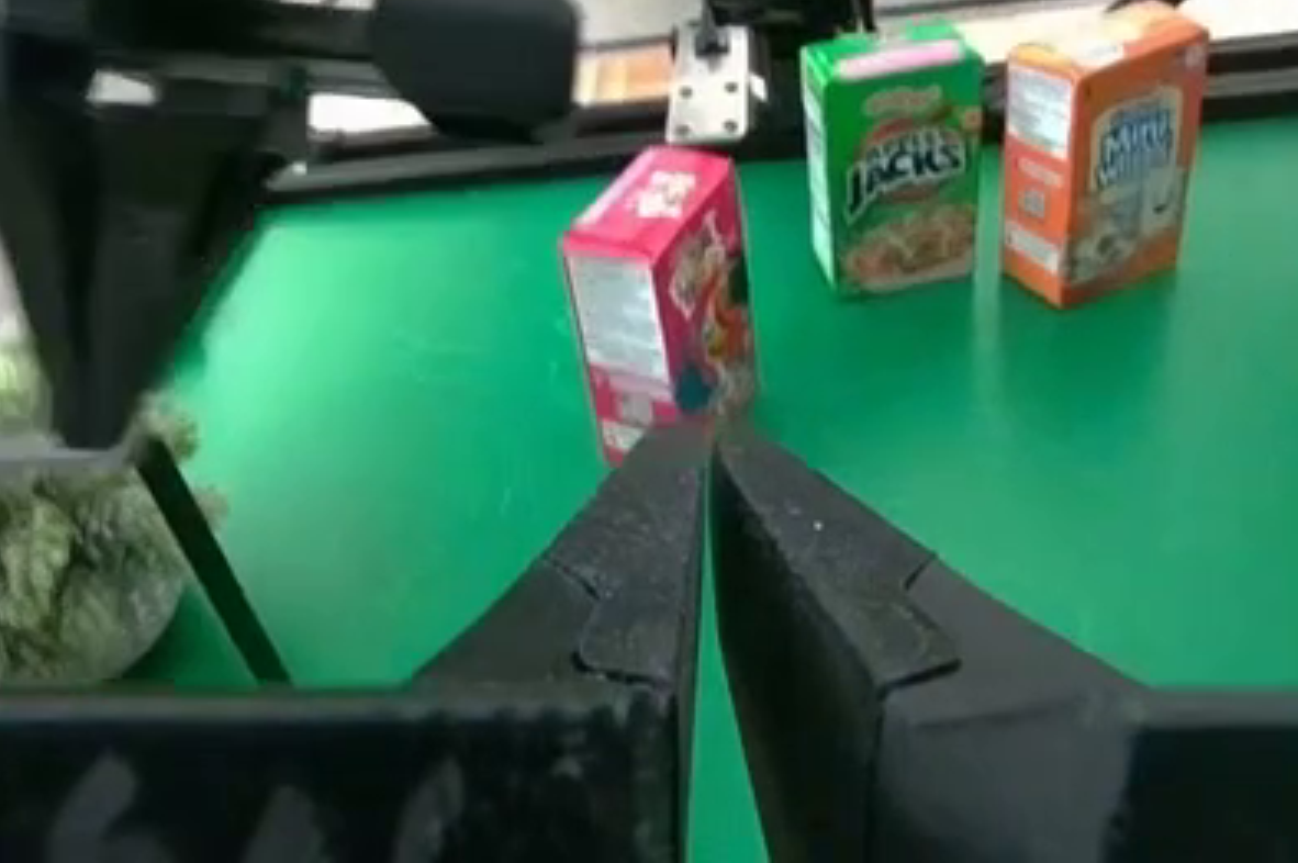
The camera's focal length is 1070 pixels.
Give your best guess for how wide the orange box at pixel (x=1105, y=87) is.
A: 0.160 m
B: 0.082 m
B
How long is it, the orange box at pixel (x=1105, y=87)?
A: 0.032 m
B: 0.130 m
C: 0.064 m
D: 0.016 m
B
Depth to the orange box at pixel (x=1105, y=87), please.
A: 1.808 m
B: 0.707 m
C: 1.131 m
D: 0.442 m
D
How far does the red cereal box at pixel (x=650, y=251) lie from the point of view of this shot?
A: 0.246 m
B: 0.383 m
B
